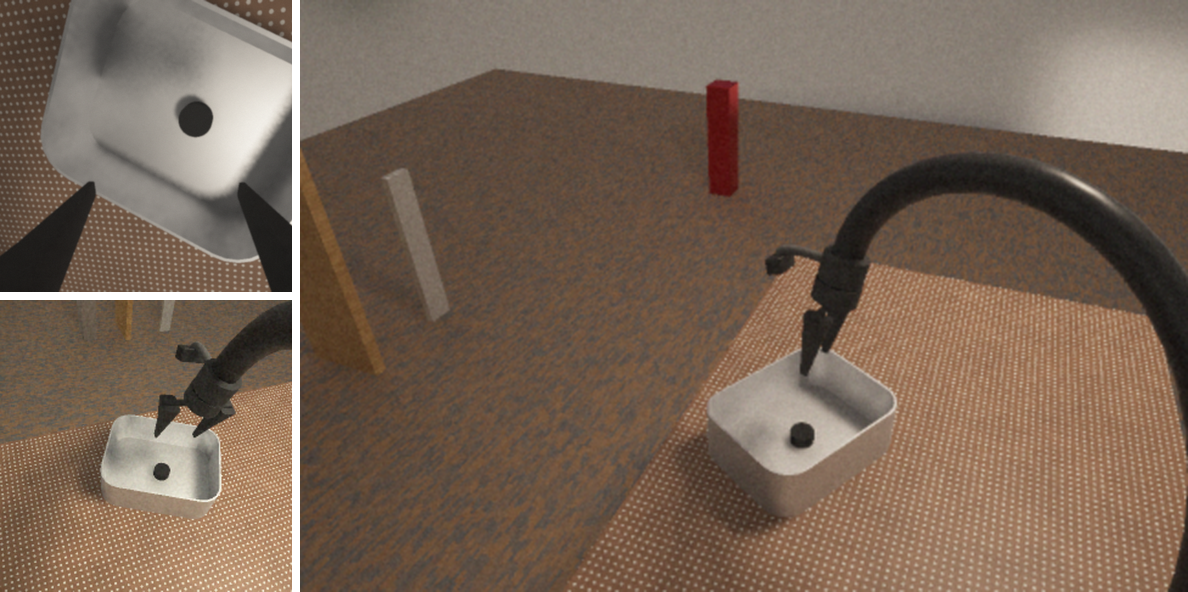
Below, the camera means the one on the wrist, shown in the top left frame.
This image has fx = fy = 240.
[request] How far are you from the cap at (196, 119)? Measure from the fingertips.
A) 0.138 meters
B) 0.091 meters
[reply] A
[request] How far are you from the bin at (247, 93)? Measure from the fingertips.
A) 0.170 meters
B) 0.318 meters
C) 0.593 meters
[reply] A
